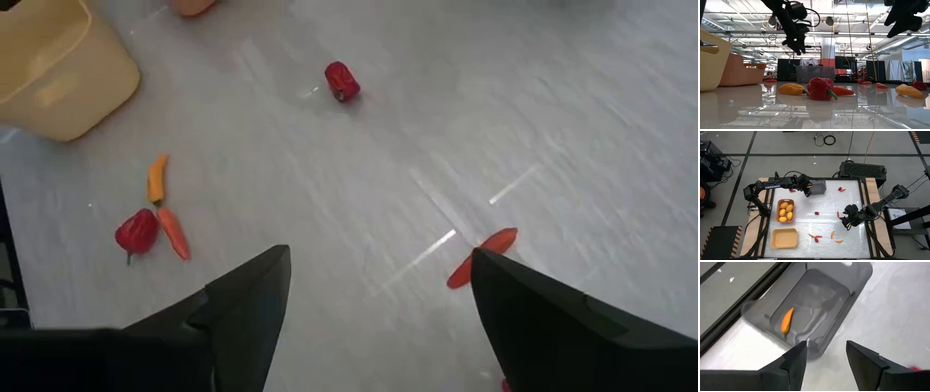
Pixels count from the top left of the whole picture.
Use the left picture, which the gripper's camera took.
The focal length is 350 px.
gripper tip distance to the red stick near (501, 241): 16.2 centimeters
